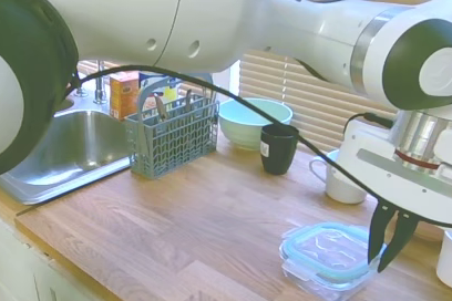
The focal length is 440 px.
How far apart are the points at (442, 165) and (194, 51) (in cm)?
33.5
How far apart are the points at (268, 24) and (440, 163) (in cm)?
24.8
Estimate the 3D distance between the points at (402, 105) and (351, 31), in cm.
9.0
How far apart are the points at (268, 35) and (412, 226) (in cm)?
29.1
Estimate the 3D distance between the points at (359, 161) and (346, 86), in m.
0.124
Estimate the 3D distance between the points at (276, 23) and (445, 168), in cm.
24.2
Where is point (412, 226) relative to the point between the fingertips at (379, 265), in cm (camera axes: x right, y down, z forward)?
1.6, -5.7, -5.6
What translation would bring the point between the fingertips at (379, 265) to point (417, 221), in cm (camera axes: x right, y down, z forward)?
1.9, -6.3, -6.0
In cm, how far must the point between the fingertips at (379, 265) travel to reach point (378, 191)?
10.7
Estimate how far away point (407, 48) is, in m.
0.384
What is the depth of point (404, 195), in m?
0.525
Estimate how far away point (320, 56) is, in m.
0.481
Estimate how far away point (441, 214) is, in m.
0.497
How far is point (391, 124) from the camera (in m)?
0.534
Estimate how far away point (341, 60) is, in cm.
44.9
